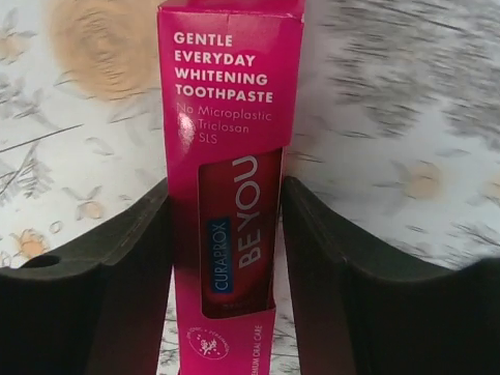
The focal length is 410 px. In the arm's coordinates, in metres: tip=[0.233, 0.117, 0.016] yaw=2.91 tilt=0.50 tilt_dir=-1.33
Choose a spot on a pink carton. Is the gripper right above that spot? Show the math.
Pink carton: pixel (230, 33)
Spot straight below the gripper: (230, 186)
Gap right in the image ≈ 0.007 m
Gap up in the image ≈ 0.060 m
Image right, in the arm's axes = (cos(yaw), sin(yaw)) = (cos(2.91), sin(2.91)) = (-0.973, 0.230)
Image up, in the arm's axes = (-sin(yaw), cos(yaw)) = (-0.230, -0.973)
Move = gap right × image right + gap up × image up = 0.007 × (-0.973, 0.230) + 0.060 × (-0.230, -0.973) = (-0.021, -0.057) m
Goal = tip + move = (0.233, 0.117) + (-0.021, -0.057) = (0.212, 0.060) m
Distance to move = √((-0.021)² + (-0.057)²) = 0.061 m
Lined up (within 0.02 m)? 0.061 ≥ 0.02, so no
